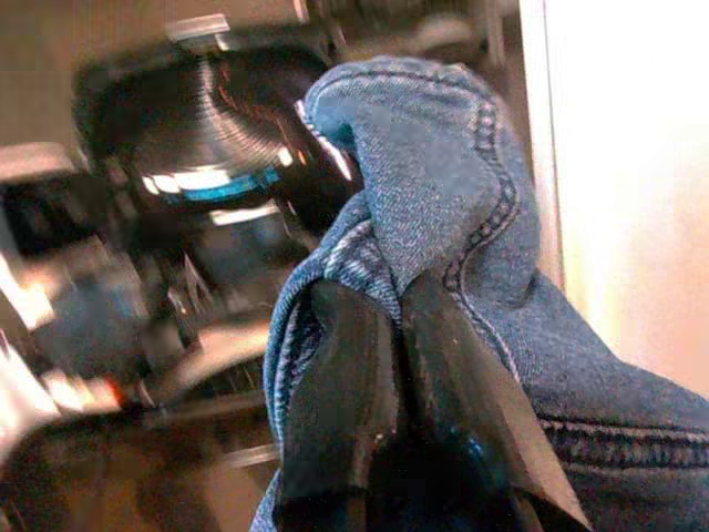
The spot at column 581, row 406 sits 91 millimetres from the camera.
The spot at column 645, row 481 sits 87 millimetres from the camera.
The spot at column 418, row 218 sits 99 millimetres from the camera.
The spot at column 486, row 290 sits 110 millimetres from the camera.
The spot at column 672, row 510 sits 87 millimetres from the camera.
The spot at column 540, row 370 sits 96 millimetres from the camera.
